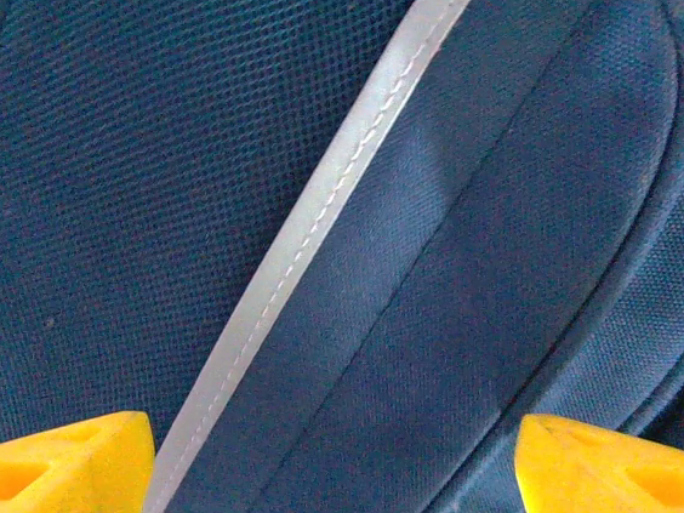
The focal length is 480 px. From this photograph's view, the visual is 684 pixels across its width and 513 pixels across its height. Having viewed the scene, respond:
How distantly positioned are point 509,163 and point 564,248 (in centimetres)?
2.0

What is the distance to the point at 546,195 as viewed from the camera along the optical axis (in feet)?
0.31

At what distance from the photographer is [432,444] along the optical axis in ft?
0.35

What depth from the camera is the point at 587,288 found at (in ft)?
0.31

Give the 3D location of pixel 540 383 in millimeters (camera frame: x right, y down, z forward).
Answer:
(41, 27, 100)

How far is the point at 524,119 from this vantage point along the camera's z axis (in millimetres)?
94

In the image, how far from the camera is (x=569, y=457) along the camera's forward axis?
75 mm

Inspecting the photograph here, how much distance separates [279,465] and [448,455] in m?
0.04

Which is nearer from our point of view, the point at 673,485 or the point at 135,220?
the point at 673,485

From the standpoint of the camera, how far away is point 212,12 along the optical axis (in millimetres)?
98

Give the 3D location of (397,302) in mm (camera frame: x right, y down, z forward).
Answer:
(12, 10, 104)

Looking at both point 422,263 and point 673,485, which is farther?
point 422,263

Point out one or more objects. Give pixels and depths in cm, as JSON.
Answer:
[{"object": "fabric", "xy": [123, 210], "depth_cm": 11.2}]

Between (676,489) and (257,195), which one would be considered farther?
(257,195)

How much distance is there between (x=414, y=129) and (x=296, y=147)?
0.080 feet

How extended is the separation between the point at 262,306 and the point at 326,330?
1.5 cm

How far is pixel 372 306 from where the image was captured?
4.07 inches

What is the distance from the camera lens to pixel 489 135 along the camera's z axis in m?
0.10
